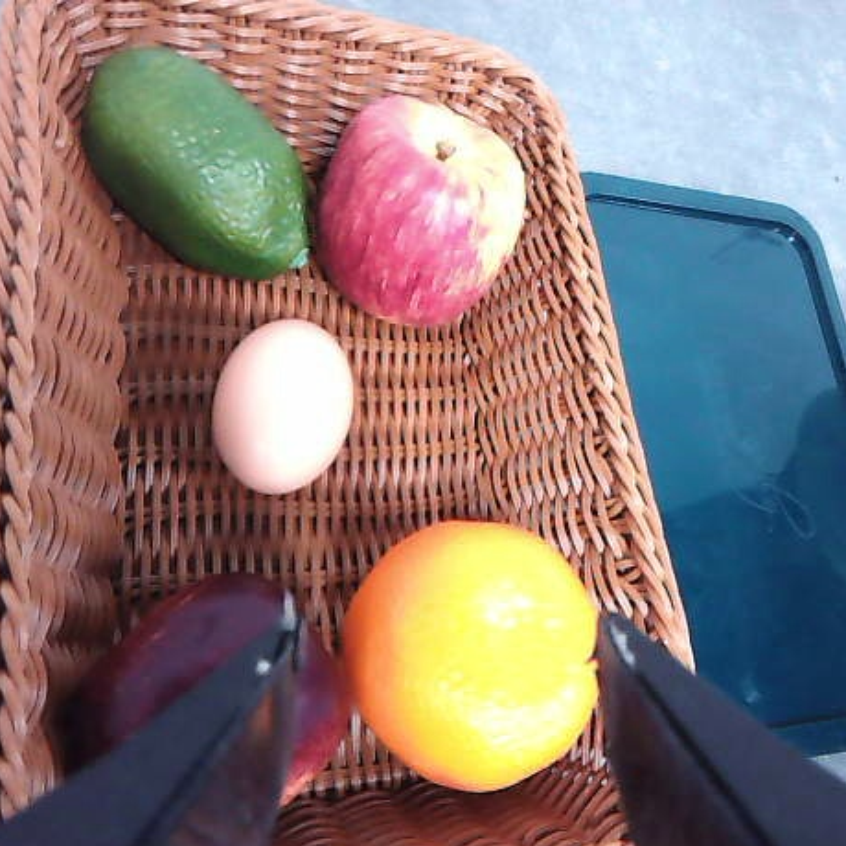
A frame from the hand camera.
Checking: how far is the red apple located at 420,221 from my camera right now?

~26.9 cm

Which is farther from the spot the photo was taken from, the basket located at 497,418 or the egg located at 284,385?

the basket

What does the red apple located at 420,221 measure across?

~6.5 cm

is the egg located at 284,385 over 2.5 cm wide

yes

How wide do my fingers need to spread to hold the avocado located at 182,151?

~5.4 cm

